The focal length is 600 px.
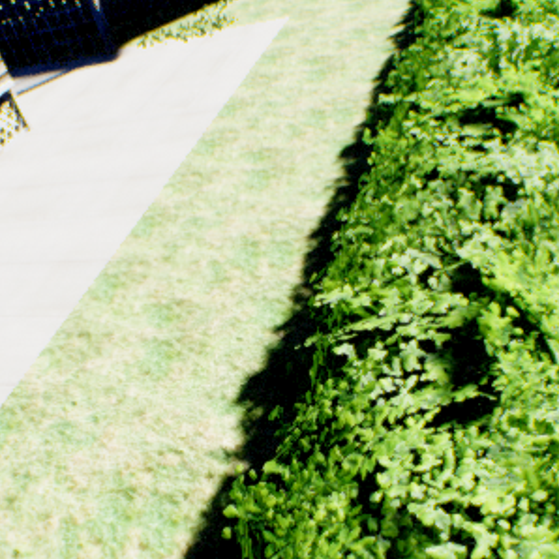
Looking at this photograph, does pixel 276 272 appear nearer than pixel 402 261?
No

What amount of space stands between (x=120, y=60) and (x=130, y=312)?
11.7m

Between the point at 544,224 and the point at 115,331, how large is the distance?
527 centimetres

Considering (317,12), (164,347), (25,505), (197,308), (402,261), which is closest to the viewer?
(402,261)

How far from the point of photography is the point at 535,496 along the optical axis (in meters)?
2.18

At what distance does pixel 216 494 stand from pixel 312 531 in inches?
113

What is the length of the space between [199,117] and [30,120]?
5.06m

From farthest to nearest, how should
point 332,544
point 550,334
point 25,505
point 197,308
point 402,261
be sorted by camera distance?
point 197,308 > point 25,505 > point 402,261 > point 550,334 > point 332,544

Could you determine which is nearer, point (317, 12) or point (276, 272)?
point (276, 272)

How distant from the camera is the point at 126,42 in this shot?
1878cm

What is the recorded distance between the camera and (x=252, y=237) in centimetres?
848

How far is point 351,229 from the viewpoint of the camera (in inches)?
176

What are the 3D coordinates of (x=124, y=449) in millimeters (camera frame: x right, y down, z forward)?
(-1557, 1716, 5746)

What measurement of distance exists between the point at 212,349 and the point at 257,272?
1.43 metres

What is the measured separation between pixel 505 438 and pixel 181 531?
130 inches

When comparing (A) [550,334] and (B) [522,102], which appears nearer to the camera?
(A) [550,334]

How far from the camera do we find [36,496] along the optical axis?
5.48 m

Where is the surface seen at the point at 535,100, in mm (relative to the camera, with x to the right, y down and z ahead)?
(1925, -1292, 4956)

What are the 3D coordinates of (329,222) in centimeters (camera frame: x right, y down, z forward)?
(65, -69, 834)

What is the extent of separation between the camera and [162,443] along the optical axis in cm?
571

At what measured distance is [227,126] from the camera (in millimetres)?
11853

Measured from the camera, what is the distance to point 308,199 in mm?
8954

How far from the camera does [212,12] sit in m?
18.9
